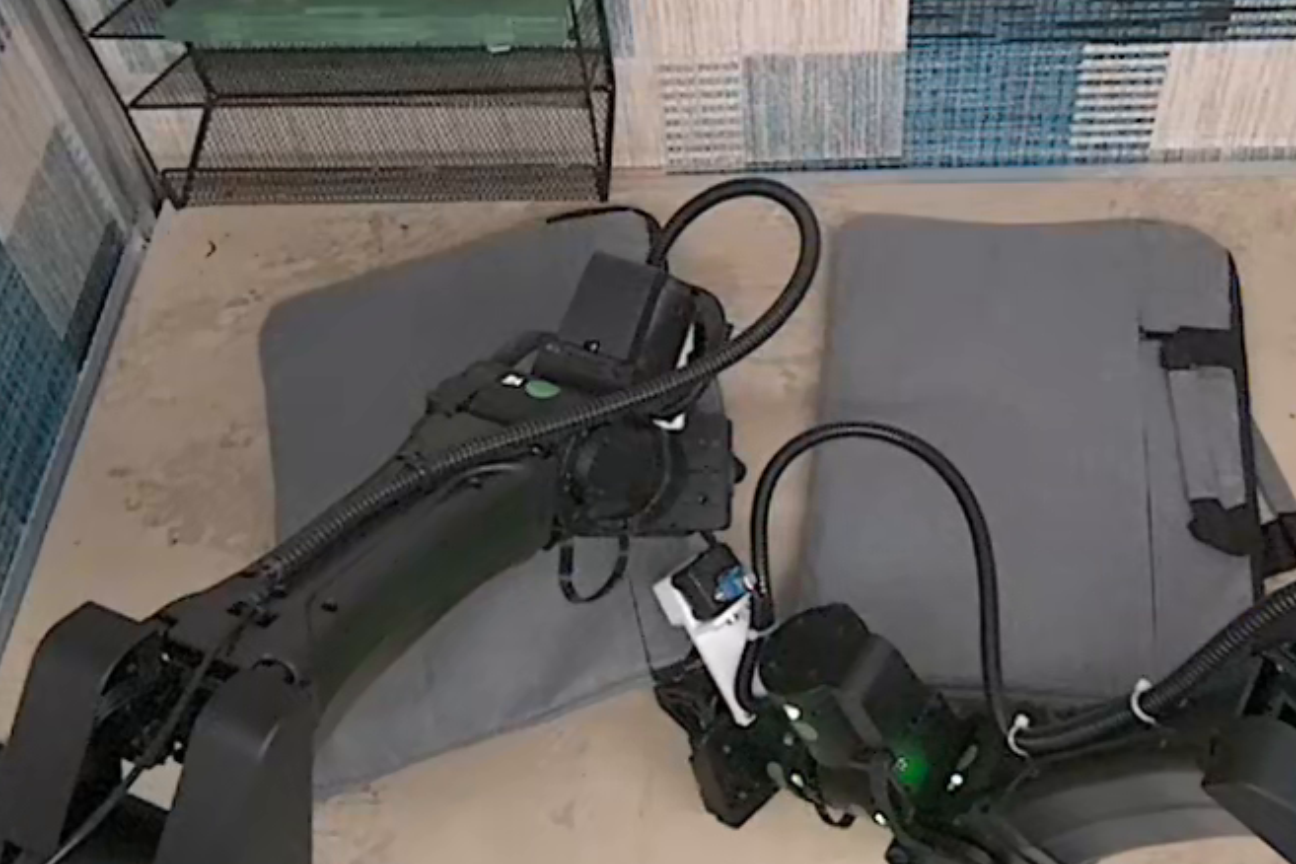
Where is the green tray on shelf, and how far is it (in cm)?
(383, 4), 95.1 cm
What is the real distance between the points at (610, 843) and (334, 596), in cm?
42.3
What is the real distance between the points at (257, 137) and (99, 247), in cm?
15.8
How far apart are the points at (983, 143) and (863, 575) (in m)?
0.43
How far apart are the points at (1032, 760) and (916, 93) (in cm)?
66.3
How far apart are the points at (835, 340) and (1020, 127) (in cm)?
27.5
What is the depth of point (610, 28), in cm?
113.9
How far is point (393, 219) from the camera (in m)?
1.21
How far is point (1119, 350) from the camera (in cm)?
107.2
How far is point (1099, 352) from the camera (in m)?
1.07
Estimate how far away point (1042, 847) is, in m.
0.68
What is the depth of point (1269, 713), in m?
0.56
